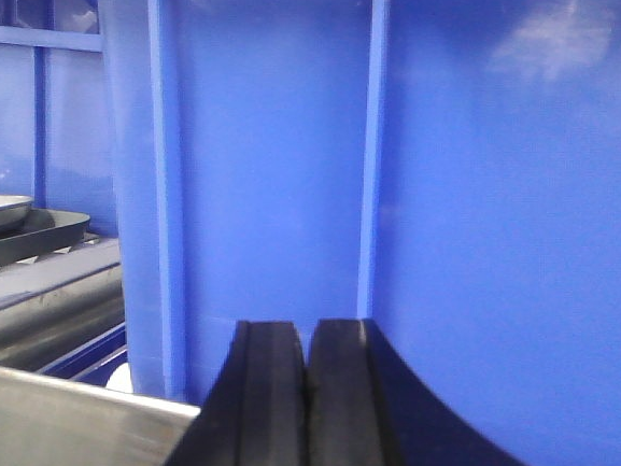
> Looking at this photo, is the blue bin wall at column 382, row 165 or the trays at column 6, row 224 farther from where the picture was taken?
the trays
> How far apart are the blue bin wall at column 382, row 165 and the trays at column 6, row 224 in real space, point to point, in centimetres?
approx. 39.9cm
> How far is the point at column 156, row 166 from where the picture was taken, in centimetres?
approx. 18.6cm
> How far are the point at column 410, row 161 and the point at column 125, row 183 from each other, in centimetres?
approx. 10.6cm
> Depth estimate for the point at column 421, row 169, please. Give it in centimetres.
approx. 16.9cm
